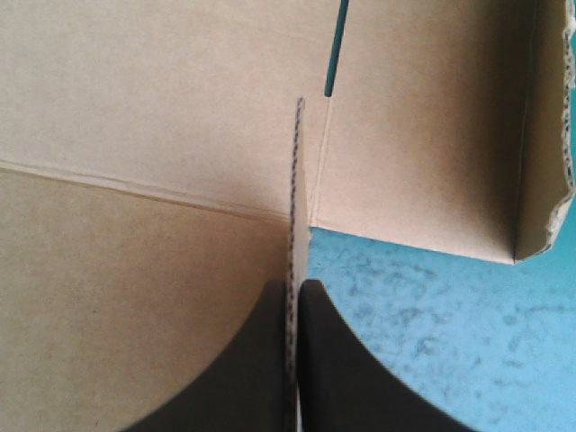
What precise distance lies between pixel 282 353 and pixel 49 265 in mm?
121

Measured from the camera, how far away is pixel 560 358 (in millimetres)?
203

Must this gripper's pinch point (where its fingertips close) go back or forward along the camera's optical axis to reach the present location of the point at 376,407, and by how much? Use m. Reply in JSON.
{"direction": "back", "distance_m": 0.057}

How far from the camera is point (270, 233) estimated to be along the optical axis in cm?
18.9

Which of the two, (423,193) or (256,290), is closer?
(256,290)

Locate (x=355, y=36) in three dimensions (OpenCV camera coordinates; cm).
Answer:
(3.2, -7.4, 20.8)

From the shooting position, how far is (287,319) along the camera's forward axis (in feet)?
0.321

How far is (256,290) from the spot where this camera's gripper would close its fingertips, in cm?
6.4

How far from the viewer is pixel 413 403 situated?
67 mm

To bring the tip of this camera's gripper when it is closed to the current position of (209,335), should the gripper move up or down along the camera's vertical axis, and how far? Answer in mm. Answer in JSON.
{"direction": "down", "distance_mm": 24}

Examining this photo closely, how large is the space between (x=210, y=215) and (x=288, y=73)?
0.072 meters

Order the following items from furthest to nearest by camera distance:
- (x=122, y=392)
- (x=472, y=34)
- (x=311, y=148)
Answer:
1. (x=472, y=34)
2. (x=311, y=148)
3. (x=122, y=392)

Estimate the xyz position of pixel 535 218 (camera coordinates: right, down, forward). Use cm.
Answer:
(10.5, 1.0, 19.0)

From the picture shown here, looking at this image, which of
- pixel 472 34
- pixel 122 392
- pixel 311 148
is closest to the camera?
pixel 122 392

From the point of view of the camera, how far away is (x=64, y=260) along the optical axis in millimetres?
169

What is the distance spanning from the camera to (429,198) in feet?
0.675

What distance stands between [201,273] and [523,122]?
0.565ft

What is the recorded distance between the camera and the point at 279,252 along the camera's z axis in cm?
18.9

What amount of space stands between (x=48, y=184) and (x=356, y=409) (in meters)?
0.151

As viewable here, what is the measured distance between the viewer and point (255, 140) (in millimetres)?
192

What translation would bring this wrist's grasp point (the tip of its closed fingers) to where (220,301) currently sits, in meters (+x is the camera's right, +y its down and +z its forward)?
(-0.028, 0.011, 0.058)

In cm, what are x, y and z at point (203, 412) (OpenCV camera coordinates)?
(-1.2, 3.1, 6.3)

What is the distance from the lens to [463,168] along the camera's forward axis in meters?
0.211

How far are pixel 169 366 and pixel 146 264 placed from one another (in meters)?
0.041

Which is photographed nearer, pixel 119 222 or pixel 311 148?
pixel 119 222

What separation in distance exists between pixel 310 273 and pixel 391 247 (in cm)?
3.9

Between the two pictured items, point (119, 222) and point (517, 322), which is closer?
point (119, 222)
